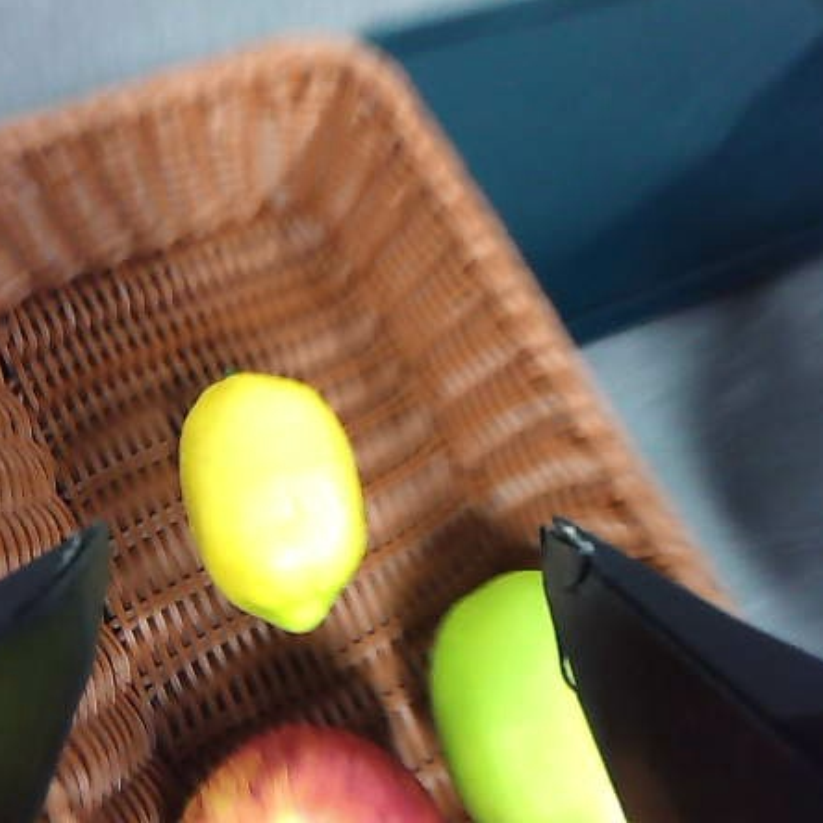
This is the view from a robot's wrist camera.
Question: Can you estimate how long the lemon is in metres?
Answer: ~0.080 m

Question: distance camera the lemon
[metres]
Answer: ~0.239 m

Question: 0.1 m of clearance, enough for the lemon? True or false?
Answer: true

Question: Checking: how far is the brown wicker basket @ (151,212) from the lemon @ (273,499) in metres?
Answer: ~0.128 m

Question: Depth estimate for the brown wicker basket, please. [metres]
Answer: ~0.308 m

